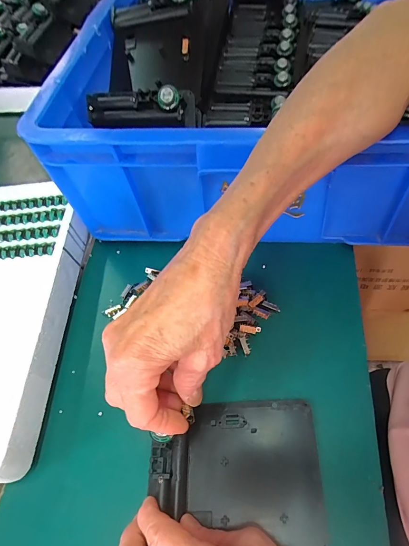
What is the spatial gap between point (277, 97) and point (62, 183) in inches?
10.64

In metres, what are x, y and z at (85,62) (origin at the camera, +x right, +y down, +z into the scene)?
(-0.116, -0.198, 0.398)

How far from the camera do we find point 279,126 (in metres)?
0.206

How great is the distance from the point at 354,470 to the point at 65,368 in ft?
0.877

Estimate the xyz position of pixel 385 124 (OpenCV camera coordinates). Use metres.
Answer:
(0.123, -0.091, 0.222)

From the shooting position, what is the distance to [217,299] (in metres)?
0.164

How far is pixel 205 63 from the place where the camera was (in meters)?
0.455

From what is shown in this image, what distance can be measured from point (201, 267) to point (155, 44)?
36.8 cm

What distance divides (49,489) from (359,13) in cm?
76.1

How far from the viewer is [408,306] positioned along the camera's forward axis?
1.081 meters

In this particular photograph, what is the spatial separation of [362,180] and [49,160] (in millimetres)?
273

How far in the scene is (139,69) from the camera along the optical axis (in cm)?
44.1

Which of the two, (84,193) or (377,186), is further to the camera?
(84,193)

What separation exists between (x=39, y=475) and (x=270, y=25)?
2.126ft

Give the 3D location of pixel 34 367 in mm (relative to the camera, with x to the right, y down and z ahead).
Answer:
(-138, 85, 258)

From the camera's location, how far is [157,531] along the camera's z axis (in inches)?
6.06

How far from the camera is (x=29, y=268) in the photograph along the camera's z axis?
34.4 cm

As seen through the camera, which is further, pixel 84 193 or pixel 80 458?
pixel 84 193

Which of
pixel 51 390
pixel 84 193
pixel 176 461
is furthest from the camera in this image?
pixel 84 193

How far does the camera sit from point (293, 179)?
0.199 meters

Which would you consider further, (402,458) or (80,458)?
(402,458)

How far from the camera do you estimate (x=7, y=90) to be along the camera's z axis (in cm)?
61.0

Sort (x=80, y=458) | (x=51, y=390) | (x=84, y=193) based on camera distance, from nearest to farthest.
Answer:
1. (x=80, y=458)
2. (x=51, y=390)
3. (x=84, y=193)
